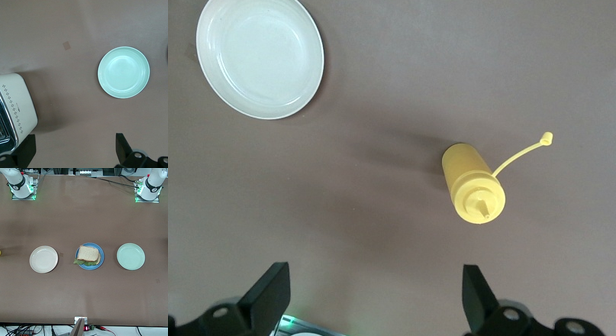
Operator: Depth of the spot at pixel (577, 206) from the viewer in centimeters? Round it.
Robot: 52 cm
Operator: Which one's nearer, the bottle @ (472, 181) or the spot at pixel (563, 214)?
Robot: the bottle @ (472, 181)
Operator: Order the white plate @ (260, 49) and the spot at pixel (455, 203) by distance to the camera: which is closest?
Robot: the spot at pixel (455, 203)
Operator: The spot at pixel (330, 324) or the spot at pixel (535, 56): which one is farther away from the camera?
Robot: the spot at pixel (330, 324)
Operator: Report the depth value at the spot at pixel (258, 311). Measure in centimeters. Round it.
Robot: 12 cm
